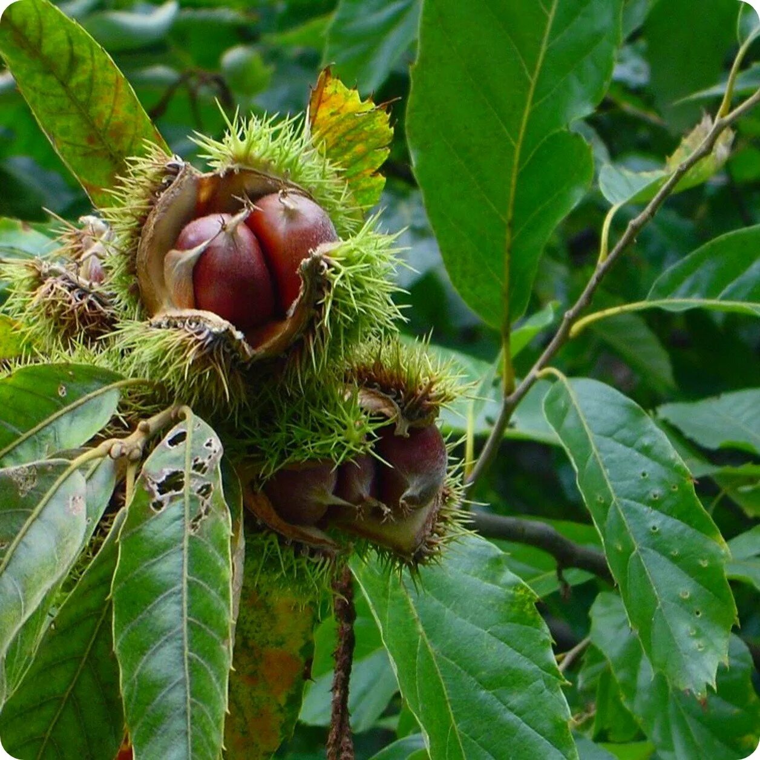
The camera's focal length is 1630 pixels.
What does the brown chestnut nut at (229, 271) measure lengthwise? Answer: 27 mm.
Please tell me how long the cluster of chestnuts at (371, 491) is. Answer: 40 mm.
